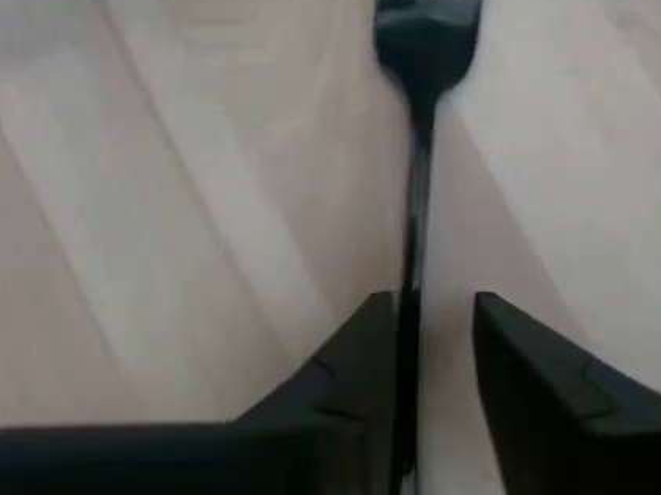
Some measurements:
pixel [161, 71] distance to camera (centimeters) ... 11.9
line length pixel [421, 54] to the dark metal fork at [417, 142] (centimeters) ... 1.9
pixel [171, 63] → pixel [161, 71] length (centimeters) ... 0.3
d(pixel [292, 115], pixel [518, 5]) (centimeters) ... 6.0
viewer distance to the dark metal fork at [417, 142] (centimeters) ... 11.6
